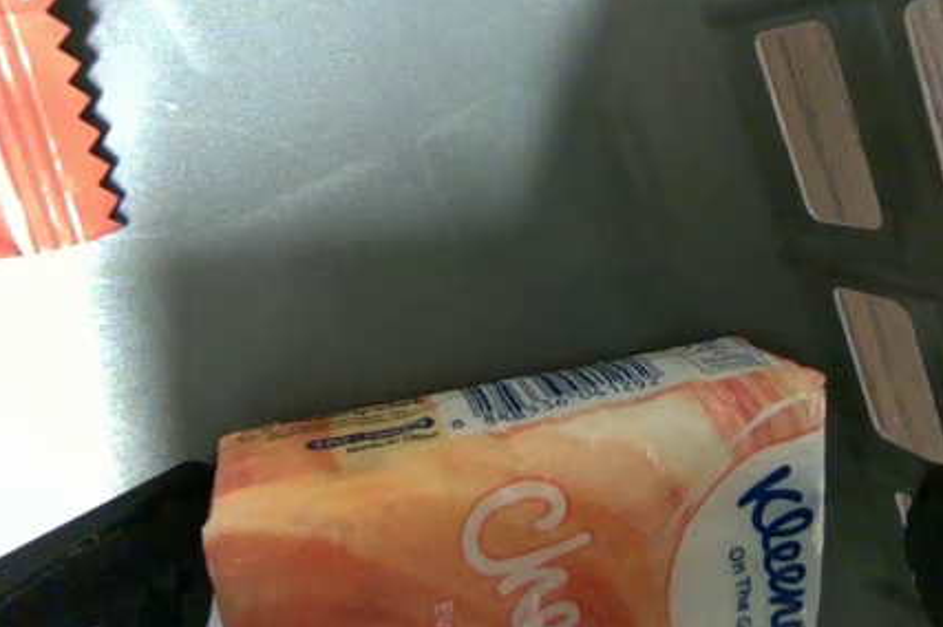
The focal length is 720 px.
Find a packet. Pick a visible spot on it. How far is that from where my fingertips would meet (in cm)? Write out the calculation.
Where the fingertips would meet: pixel (557, 504), depth ≈ 9.5 cm
Packet: pixel (566, 506), depth ≈ 7.9 cm
Ahead = object depth - fingertip depth = 7.9 - 9.5 = -1.6 cm
Right of the fingertips ≈ 0.1 cm
Down from the fingertips ≈ -0.5 cm
Straight-line distance = sqrt(ahead^2 + right^2 + down^2) = sqrt((-1.6)^2 + 0.1^2 + (-0.5)^2) = 1.7 cm
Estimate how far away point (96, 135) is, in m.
0.079
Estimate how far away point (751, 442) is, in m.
0.084
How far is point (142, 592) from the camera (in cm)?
8.0
